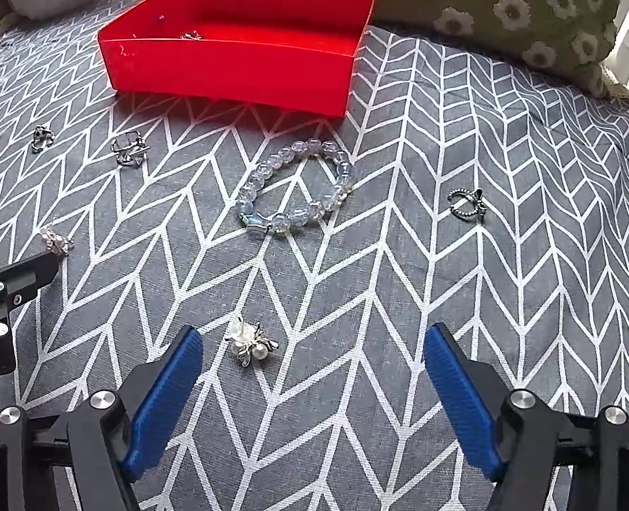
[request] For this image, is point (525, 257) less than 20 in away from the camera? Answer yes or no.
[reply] yes
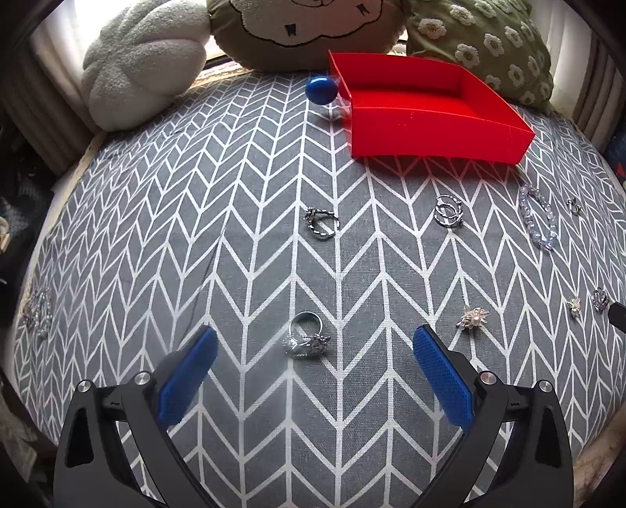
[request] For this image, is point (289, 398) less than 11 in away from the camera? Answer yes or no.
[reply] yes
